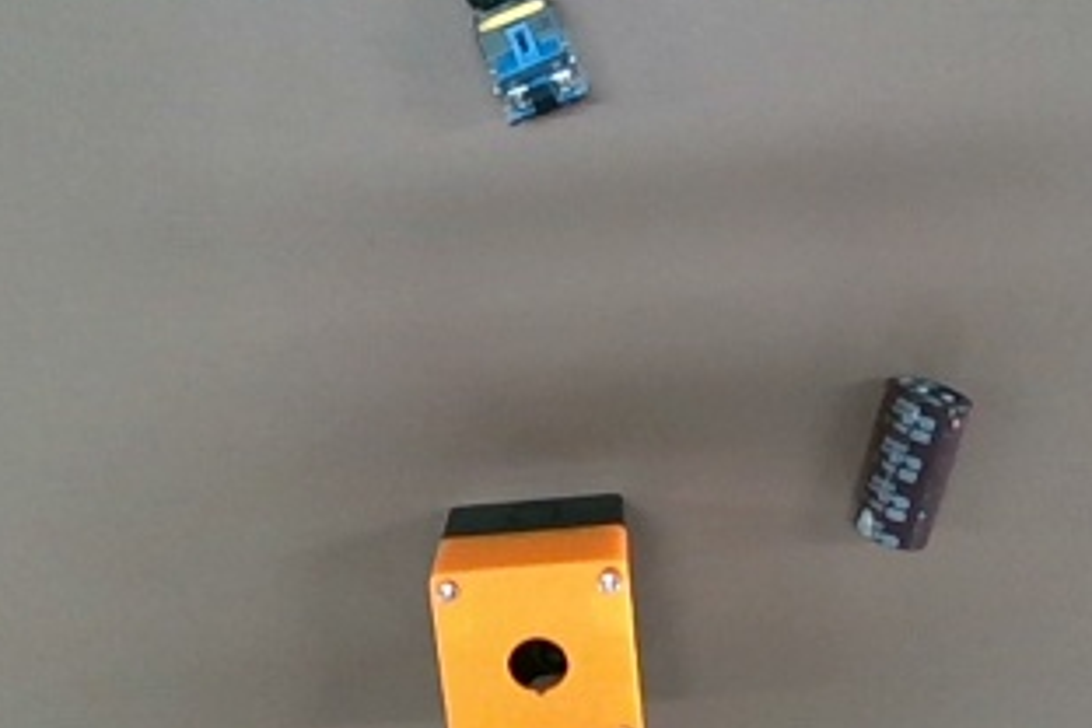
Turn the photo upside down with a half-turn. Is the orange-yellow-capped button located at (512, 5) then to the left or right of the dark cylinder located at (911, 460)?
(A) right
(B) left
Answer: (A)
If you crop this photo a little at a time from the top edge, which of the orange-yellow-capped button located at (512, 5) or the dark cylinder located at (911, 460) gets cut off first?
(A) the orange-yellow-capped button
(B) the dark cylinder
Answer: (A)
If this photo were flipped left-to-right, would the orange-yellow-capped button located at (512, 5) be to the left or right of the dark cylinder located at (911, 460)?
(A) left
(B) right
Answer: (B)
